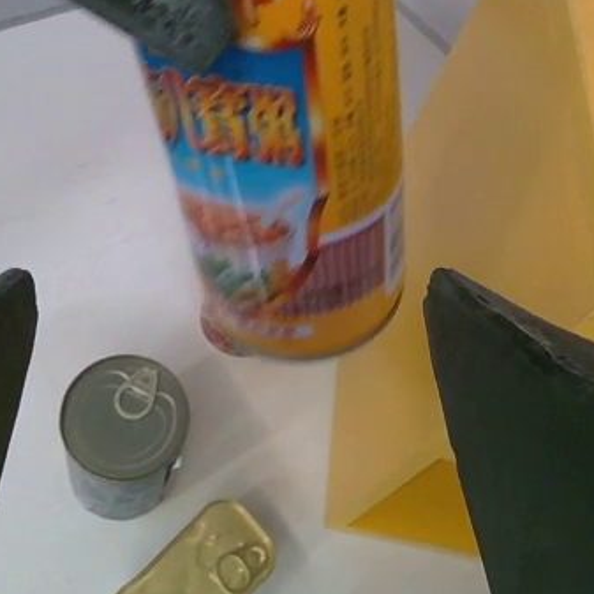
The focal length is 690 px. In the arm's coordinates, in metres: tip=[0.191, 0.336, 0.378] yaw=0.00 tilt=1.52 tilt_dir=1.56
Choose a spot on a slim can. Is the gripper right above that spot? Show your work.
Slim can: pixel (281, 138)
Spot straight below the gripper: (147, 563)
Error right in the picture ~ 0.009 m
Error up in the picture ~ 0.026 m
Picture right, in the arm's axes = (cos(yaw), sin(yaw)) = (cos(0.00), sin(0.00)) = (1.000, 0.000)
Picture up, in the arm's axes = (-sin(yaw), cos(yaw)) = (0.000, 1.000)
Move = error right * picture right + error up * picture up = 0.009 * (1.000, 0.000) + 0.026 * (0.000, 1.000) = (0.009, 0.026) m
Goal = tip + move = (0.191, 0.336) + (0.009, 0.026) = (0.200, 0.362) m
Distance to move = sqrt(0.009**2 + 0.026**2) = 0.028 m
Lined up (within 0.02 m)? 0.028 >= 0.02, so no
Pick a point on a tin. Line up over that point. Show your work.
Tin: pixel (124, 411)
Spot straight below the gripper: (147, 563)
Error right in the picture ~ -0.023 m
Error up in the picture ~ 0.064 m
Picture right, in the arm's axes = (cos(yaw), sin(yaw)) = (cos(0.00), sin(0.00)) = (1.000, 0.000)
Picture up, in the arm's axes = (-sin(yaw), cos(yaw)) = (0.000, 1.000)
Move = error right * picture right + error up * picture up = -0.023 * (1.000, 0.000) + 0.064 * (0.000, 1.000) = (-0.023, 0.064) m
Goal = tip + move = (0.191, 0.336) + (-0.023, 0.064) = (0.168, 0.400) m
Distance to move = sqrt((-0.023)**2 + 0.064**2) = 0.068 m
Lined up before moving (within 0.02 m)? 0.068 >= 0.02, so no
